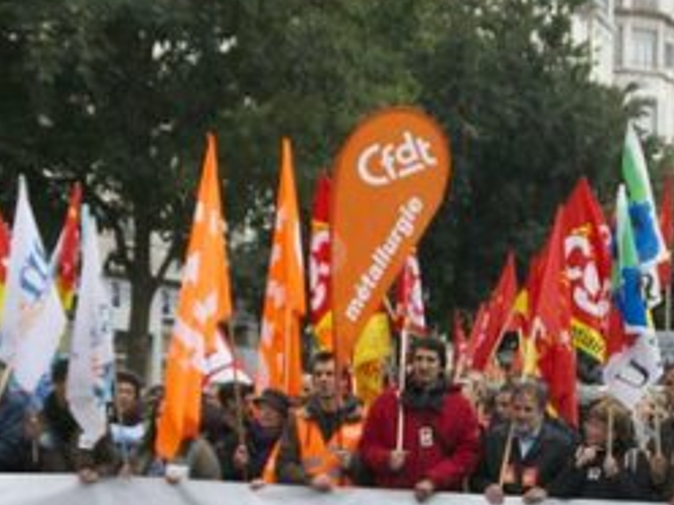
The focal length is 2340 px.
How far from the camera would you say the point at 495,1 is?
130 ft

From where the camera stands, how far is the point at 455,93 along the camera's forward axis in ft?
126

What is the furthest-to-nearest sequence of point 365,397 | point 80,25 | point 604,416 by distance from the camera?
point 80,25 → point 365,397 → point 604,416

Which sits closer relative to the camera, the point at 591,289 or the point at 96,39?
the point at 591,289

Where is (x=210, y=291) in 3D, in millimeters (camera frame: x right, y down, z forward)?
(-686, 216, 12814)

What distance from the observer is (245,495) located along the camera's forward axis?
39.1ft

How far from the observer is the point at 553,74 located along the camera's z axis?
39.3m

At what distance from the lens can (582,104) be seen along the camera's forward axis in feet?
128

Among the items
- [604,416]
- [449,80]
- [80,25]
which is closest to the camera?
[604,416]

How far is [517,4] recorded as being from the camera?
39.8 meters

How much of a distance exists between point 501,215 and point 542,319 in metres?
25.4

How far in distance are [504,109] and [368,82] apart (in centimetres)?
1427

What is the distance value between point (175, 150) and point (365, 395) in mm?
9109

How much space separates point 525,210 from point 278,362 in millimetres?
26129

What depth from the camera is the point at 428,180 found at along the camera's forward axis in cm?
1277

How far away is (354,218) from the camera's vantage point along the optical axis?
41.9ft

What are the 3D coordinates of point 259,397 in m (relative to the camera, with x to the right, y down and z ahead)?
(-0.45, 0.84, 13.54)

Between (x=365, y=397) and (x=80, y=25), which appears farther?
(x=80, y=25)

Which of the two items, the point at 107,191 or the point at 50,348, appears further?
the point at 107,191

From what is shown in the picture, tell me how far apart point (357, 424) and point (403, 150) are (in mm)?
1979

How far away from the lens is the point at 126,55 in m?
23.0

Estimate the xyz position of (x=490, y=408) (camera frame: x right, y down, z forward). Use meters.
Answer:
(1.02, 1.03, 15.43)

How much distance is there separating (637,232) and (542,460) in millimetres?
1991
